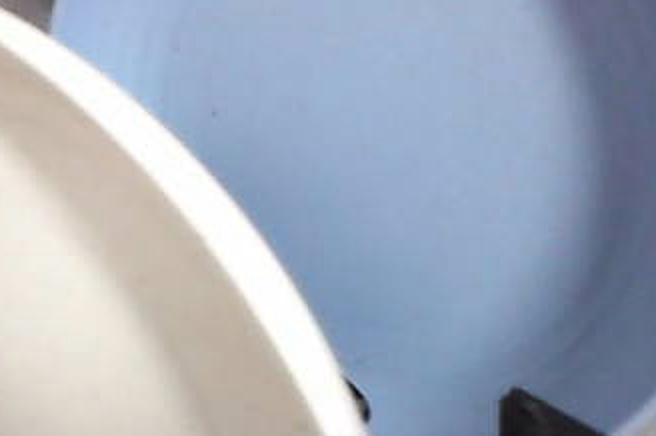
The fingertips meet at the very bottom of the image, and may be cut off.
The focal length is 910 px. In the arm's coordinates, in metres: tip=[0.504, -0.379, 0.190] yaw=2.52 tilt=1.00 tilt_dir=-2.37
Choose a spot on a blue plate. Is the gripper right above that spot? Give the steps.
Blue plate: at (421, 5)
Spot straight below the gripper: (242, 425)
Error right in the picture ≈ 0.056 m
Error up in the picture ≈ 0.138 m
Picture right, in the arm's axes = (cos(yaw), sin(yaw)) = (cos(2.52), sin(2.52)) = (-0.813, 0.582)
Picture up, in the arm's axes = (-sin(yaw), cos(yaw)) = (-0.582, -0.813)
Move = error right × picture right + error up × picture up = 0.056 × (-0.813, 0.582) + 0.138 × (-0.582, -0.813) = (-0.126, -0.080) m
Goal = tip + move = (0.504, -0.379) + (-0.126, -0.080) = (0.378, -0.459) m
Distance to move = √((-0.126)² + (-0.080)²) = 0.149 m
Lined up (within 0.02 m)? 0.149 ≥ 0.02, so no
